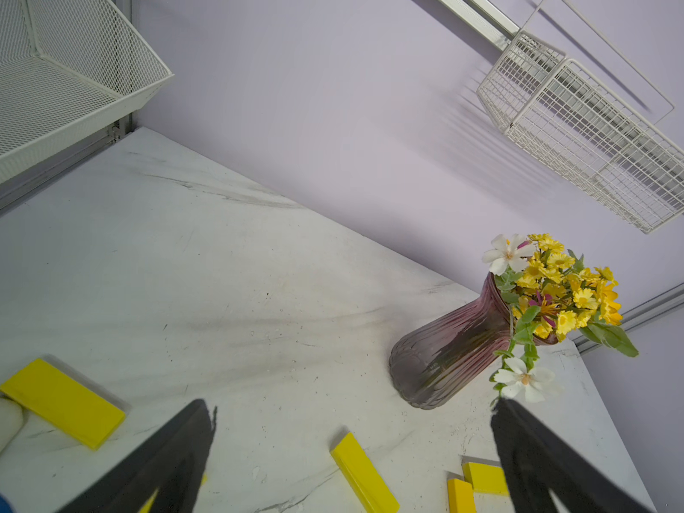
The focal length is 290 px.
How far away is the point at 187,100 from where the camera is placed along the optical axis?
1.683 feet

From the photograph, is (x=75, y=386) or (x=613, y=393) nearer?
(x=75, y=386)

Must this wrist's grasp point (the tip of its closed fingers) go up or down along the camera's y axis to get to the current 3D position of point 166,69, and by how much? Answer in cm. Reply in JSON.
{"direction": "up", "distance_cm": 23.4}

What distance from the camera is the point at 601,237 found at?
595mm

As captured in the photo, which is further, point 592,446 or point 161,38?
point 592,446

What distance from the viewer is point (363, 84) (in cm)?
46.3

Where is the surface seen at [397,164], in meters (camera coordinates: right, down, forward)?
(0.107, -0.164, 0.540)

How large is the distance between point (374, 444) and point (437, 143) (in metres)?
0.458

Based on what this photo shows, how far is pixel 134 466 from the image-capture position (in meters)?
0.070

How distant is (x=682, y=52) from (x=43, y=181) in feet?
2.853

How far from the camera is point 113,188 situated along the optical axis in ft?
1.413

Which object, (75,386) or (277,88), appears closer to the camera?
(75,386)

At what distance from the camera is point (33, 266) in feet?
1.082

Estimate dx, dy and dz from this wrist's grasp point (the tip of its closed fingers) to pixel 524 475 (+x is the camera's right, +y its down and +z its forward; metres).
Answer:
(0.046, 0.008, -0.017)

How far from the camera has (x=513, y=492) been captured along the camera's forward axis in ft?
0.275

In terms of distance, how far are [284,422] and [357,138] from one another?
0.431m

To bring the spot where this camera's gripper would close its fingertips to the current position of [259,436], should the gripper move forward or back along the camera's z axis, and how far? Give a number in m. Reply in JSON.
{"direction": "forward", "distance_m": 0.229}

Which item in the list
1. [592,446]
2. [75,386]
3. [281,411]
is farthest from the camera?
[592,446]

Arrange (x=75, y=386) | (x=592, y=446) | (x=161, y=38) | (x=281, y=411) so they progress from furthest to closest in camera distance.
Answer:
(x=592, y=446) → (x=161, y=38) → (x=281, y=411) → (x=75, y=386)

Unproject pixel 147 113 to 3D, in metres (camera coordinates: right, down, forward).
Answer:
(-0.347, -0.240, 0.534)

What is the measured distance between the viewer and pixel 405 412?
0.419m

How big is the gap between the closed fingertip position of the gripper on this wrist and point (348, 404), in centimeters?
32.5

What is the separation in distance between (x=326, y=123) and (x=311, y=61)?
0.297ft

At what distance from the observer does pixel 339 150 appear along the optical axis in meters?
0.537

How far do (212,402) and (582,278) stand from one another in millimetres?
403

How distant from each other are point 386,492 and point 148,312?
0.341 meters

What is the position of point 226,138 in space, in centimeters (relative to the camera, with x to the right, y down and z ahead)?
(-21.3, -20.5, 54.6)
